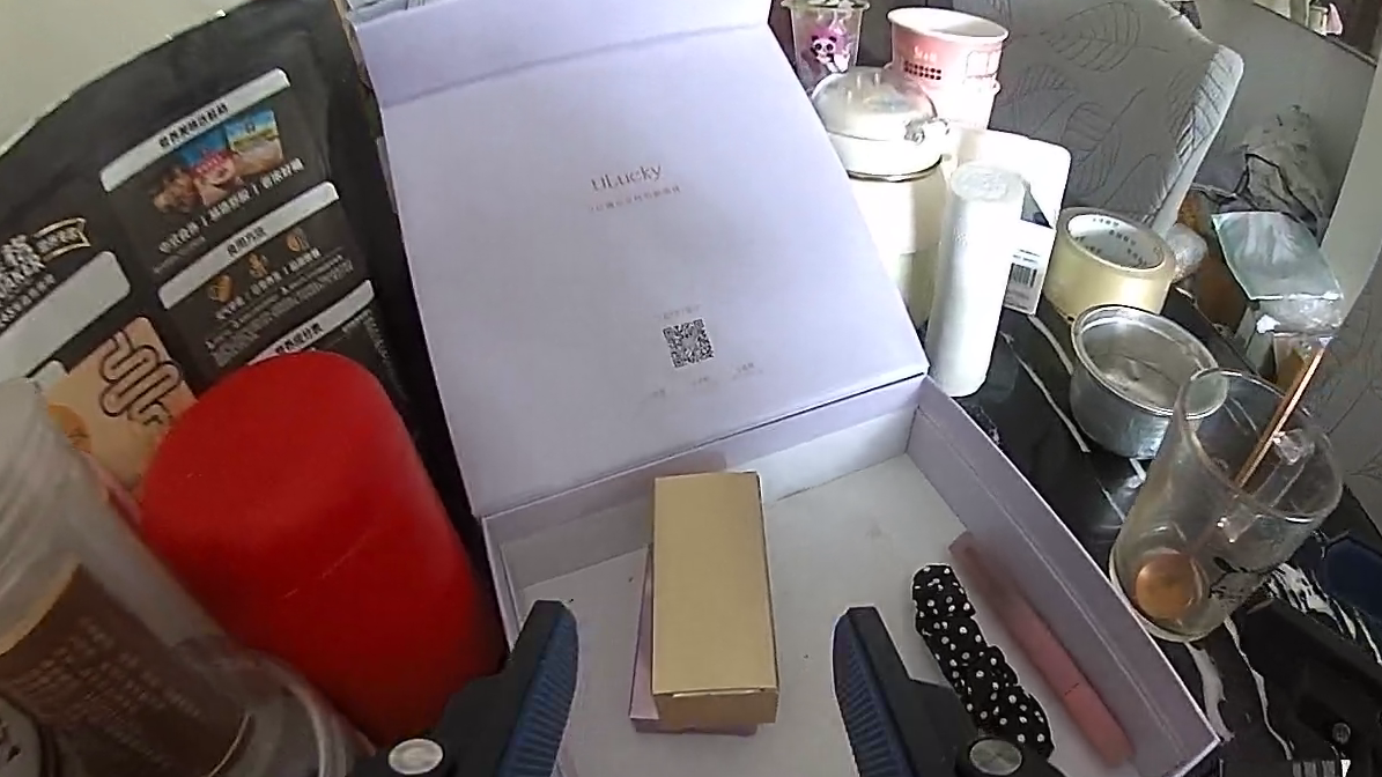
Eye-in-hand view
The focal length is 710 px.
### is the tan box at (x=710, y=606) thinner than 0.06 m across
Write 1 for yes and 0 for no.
1

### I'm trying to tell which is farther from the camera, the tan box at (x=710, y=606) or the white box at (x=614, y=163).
The white box

